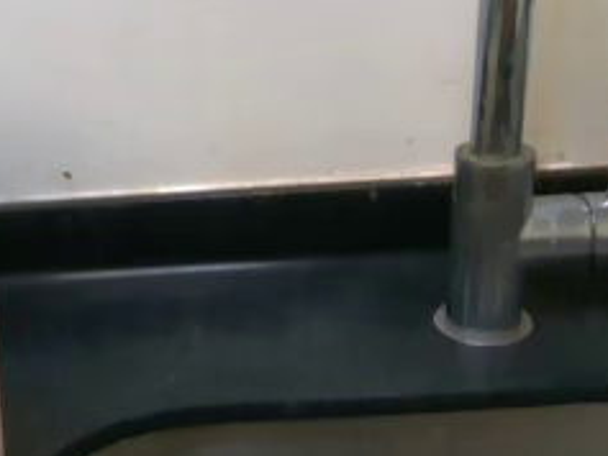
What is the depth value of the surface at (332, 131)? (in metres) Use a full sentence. From where the picture was taken, the surface at (332, 131) is about 0.498 metres away.
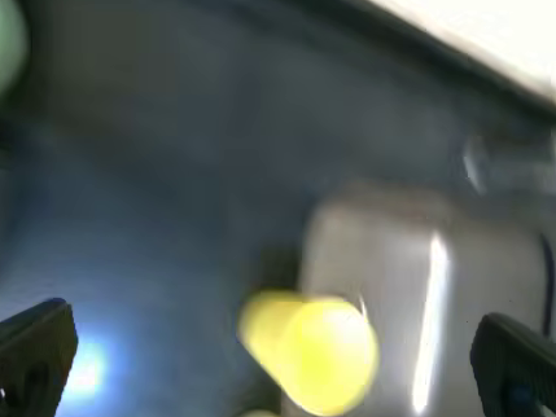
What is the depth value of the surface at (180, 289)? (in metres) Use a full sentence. From where the picture was taken, the surface at (180, 289) is about 0.321 metres away.
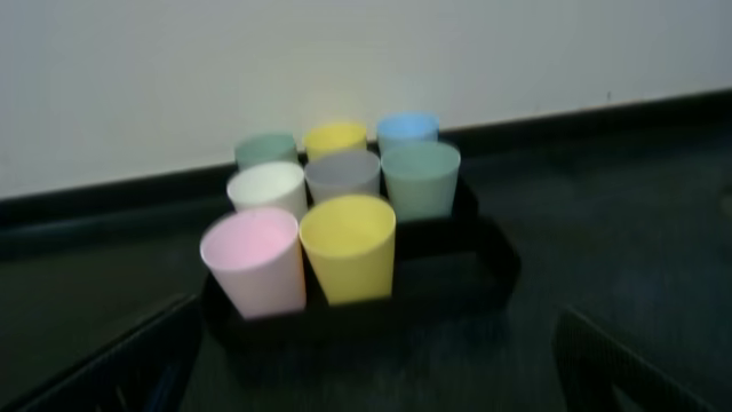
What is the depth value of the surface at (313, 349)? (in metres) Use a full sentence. From where the picture was taken, the surface at (313, 349) is about 0.296 metres away.
